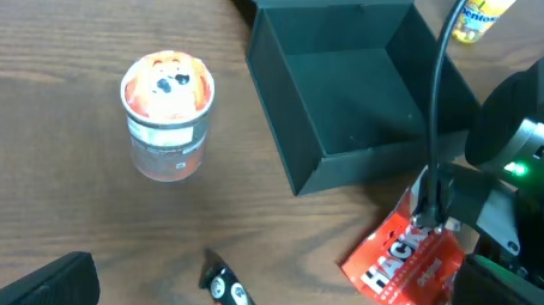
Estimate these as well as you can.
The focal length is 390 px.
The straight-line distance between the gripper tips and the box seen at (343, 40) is 43cm.
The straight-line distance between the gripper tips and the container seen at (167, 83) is 24cm.
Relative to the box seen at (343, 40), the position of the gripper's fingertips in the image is lower.
